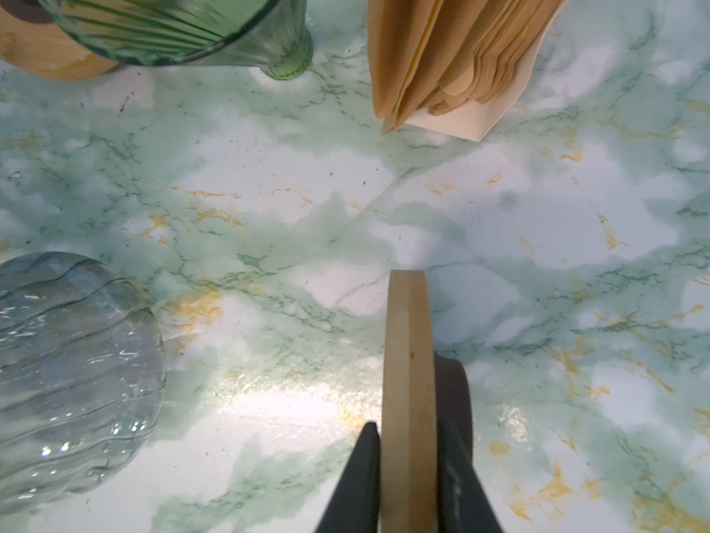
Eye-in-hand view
<question>i need the depth for the spot at pixel <307, 28>
I need it in centimeters.</question>
<answer>17.5</answer>
<question>What is the distance between the spot at pixel <155, 211> and the spot at pixel <307, 28>, measured point to point? I need it in centimeters.</question>
<answer>12.1</answer>
<question>What's the camera depth reading for the spot at pixel <132, 484>? I need it in centimeters.</question>
<answer>20.8</answer>
<question>what is distance of the spot at pixel <576, 265> to the camera
I need it in centimeters.</question>
<answer>15.0</answer>
<question>Quick one: the spot at pixel <219, 390> or the spot at pixel <33, 322>, which is farther out from the camera?</question>
<answer>spot at pixel <219, 390></answer>
<question>how far apart the spot at pixel <297, 74> and the spot at pixel <33, 322>
I need it in centimeters.</question>
<answer>14.8</answer>
